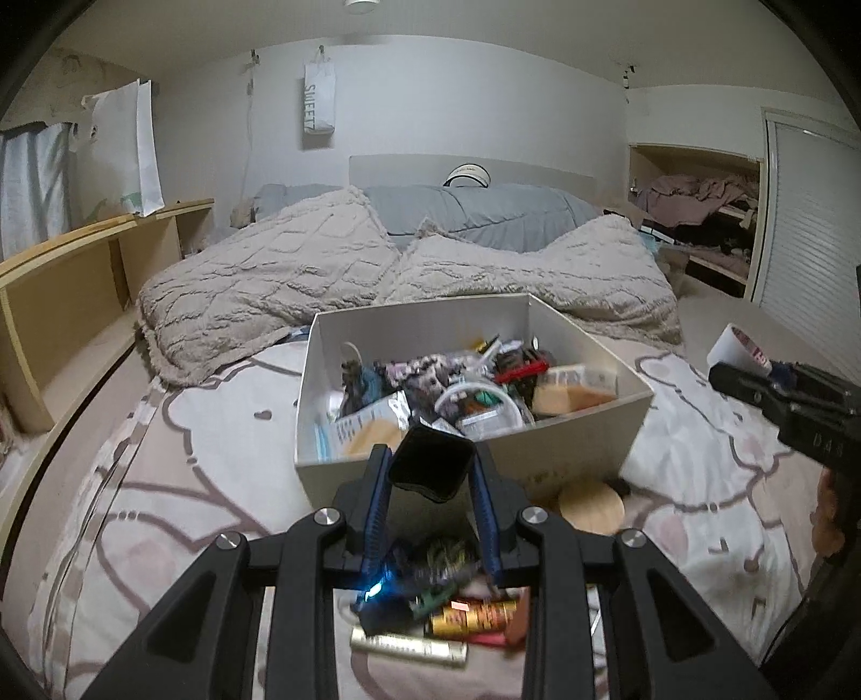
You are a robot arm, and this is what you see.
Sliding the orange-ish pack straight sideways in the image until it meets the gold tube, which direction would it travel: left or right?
left
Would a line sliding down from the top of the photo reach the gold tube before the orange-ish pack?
no
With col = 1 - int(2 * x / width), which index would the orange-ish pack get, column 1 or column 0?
column 0
